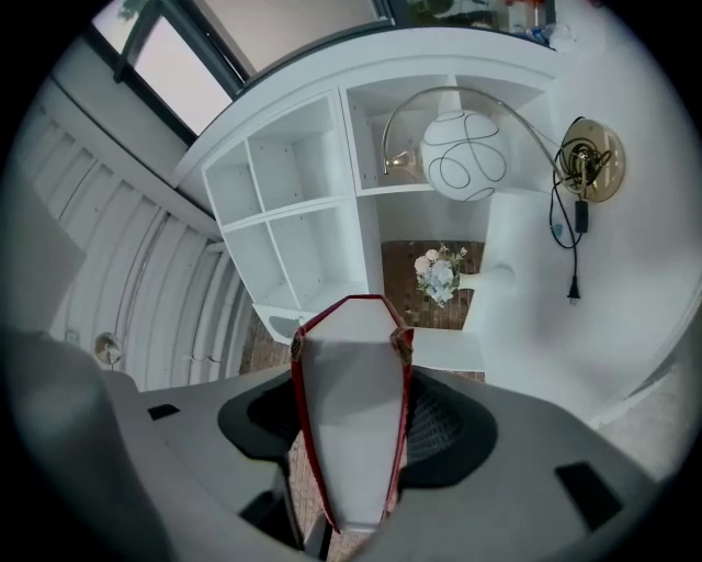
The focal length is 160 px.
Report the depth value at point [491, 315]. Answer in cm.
Roughly 61 cm
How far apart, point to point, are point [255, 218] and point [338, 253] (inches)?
Roughly 17 in
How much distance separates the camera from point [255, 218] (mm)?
Roughly 573 mm
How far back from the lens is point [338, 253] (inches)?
Roughly 33 in
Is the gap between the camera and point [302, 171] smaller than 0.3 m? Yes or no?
No
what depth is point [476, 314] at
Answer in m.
Roughly 0.74 m
